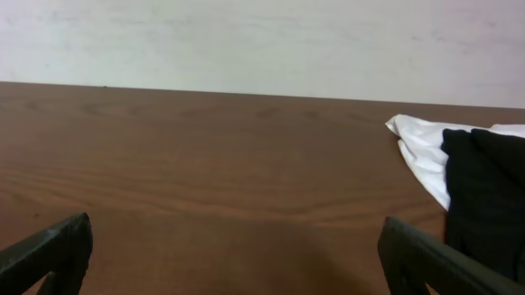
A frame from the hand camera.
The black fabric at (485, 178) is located 16.1 in from the end effector's fingertips.
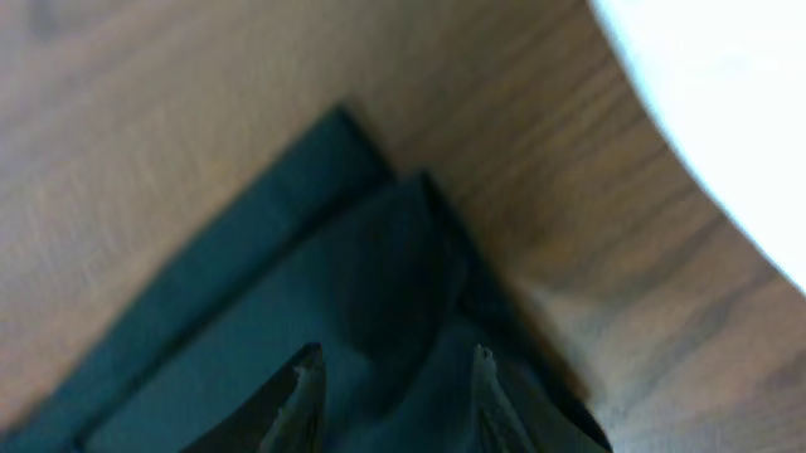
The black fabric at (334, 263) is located 2.6 in from the end effector's fingertips.
